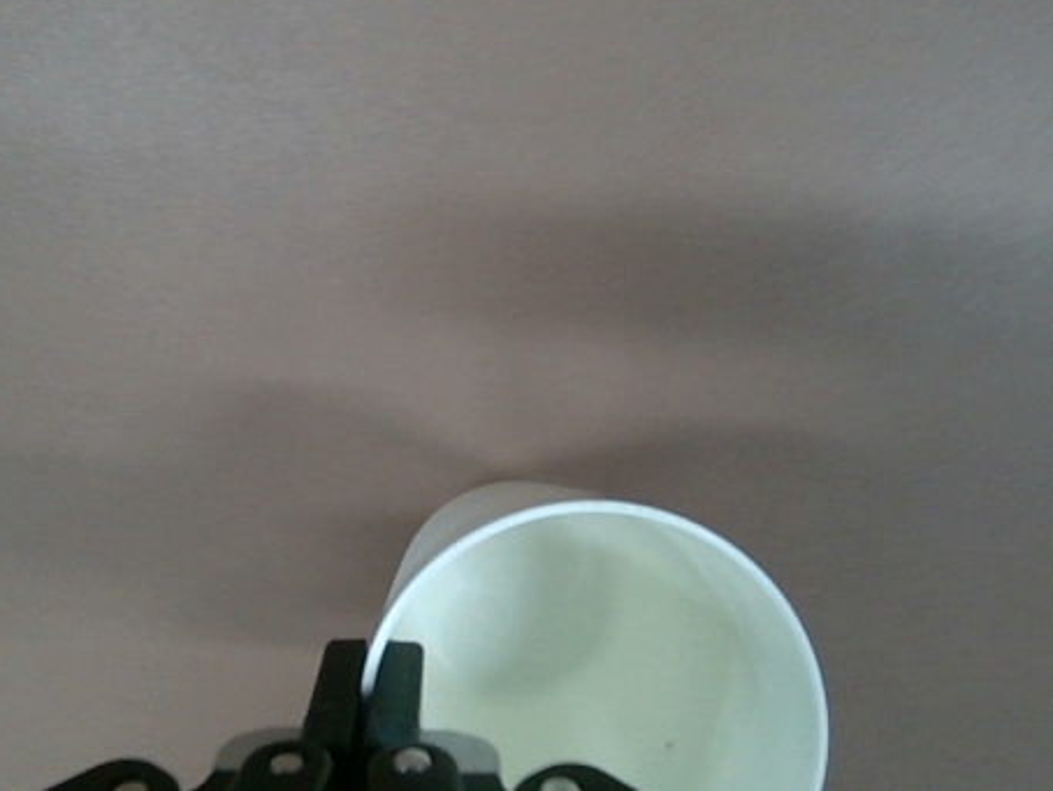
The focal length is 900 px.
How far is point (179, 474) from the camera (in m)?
0.25
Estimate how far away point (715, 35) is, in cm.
21.5
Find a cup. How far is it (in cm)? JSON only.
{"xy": [597, 632], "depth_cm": 22.1}
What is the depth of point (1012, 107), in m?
0.22
